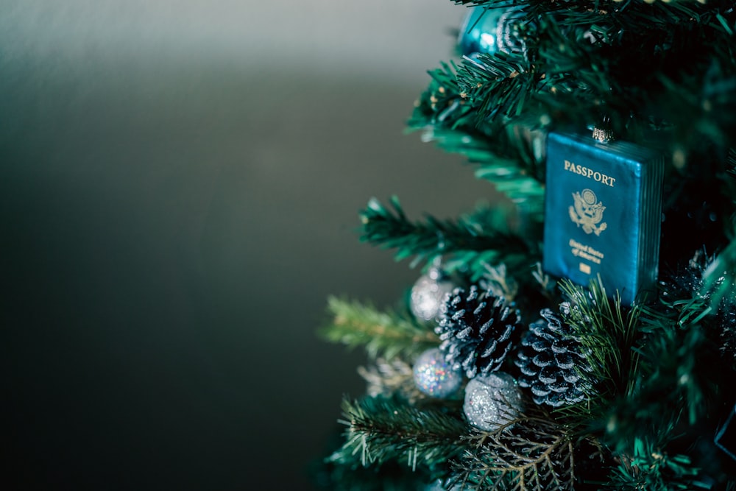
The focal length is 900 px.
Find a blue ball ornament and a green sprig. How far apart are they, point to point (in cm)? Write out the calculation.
Blue ball ornament: at (436, 375), depth ≈ 51.2 cm
Green sprig: at (399, 433), depth ≈ 47.6 cm
Offset in the image plane ≈ 3.4 cm
Depth offset = 51.2 - 47.6 = 3.6 cm
Straight-line distance = sqrt(offset in the image plane^2 + depth offset^2) = sqrt(3.4^2 + 3.6^2) = 5.0 cm
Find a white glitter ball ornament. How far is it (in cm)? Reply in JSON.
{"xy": [492, 400], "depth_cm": 47.1}
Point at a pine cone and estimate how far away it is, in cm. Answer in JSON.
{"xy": [553, 363], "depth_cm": 46.0}
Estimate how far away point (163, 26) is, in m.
0.591
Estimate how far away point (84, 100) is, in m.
0.576
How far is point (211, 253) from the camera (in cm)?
71.4
